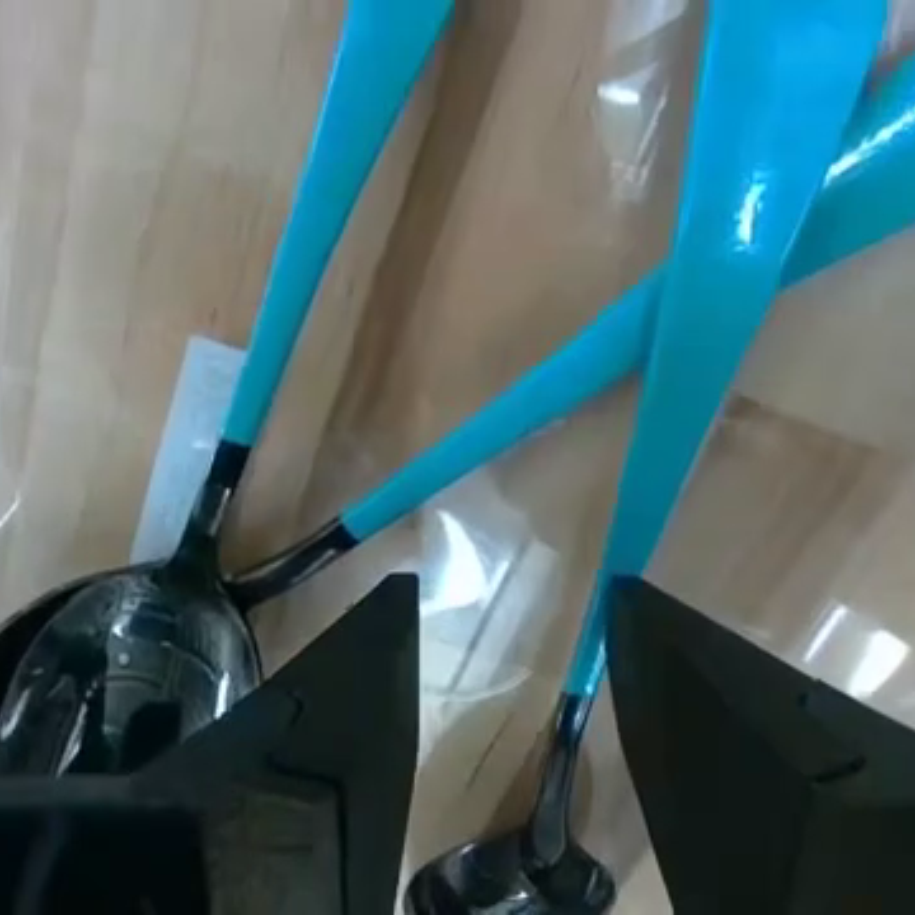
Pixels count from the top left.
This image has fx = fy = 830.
To swap the spoon located at (786, 54) and the teal-blue handle located at (352, 113), which way should someone at the camera slide the spoon located at (786, 54), right or left? Answer in JSON. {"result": "left"}
Pulling a string tight with the teal-blue handle located at (352, 113) as the anchor and the spoon located at (786, 54) as the far end, which way does it stretch in the image, left or right? Answer in JSON. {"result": "right"}
